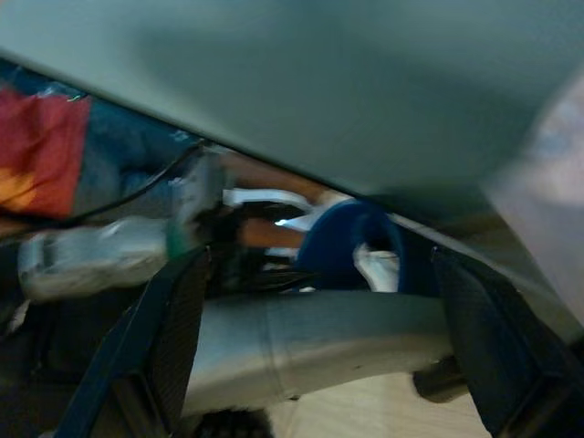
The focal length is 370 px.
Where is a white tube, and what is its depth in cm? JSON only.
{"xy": [270, 349], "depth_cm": 29.8}
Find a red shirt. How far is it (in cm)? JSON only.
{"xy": [51, 127], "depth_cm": 100.7}
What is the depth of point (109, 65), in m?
0.386
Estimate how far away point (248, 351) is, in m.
0.297
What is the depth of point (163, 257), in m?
0.302
